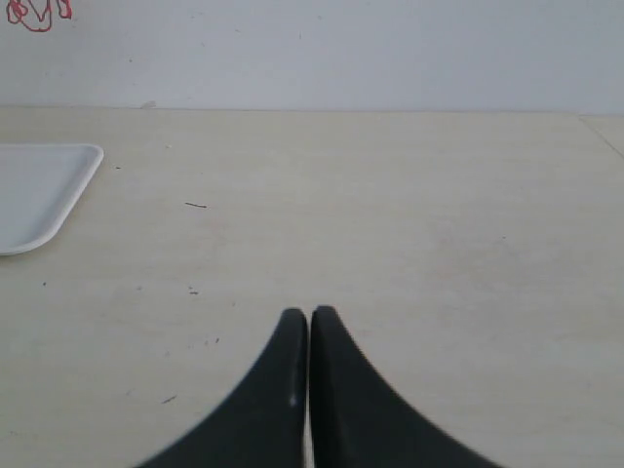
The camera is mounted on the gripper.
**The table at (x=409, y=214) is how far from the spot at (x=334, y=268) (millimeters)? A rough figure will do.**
101 mm

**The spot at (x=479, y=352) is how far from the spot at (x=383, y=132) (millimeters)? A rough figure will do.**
316 mm

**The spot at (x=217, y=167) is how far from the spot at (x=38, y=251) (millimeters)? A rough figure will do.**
182 mm

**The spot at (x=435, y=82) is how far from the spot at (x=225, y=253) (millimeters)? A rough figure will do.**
354 mm

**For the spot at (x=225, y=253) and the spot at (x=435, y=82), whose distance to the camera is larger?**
the spot at (x=435, y=82)

